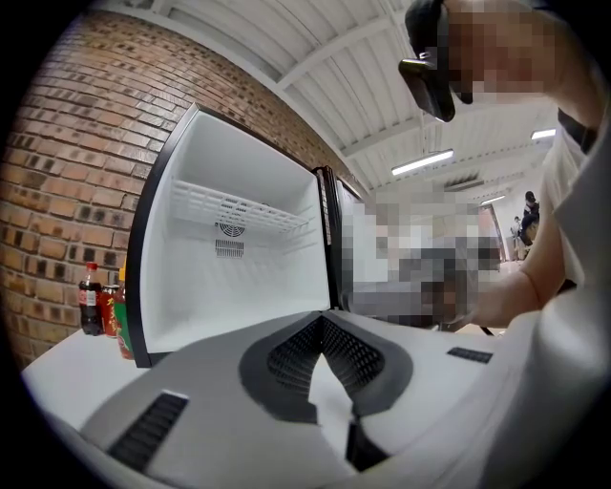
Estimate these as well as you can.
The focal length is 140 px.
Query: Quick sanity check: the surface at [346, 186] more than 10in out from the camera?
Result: yes
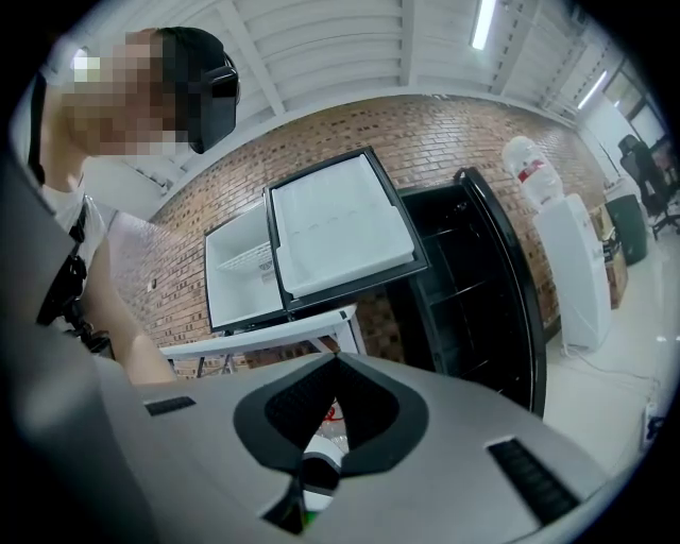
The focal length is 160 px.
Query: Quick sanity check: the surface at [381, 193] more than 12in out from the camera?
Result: yes
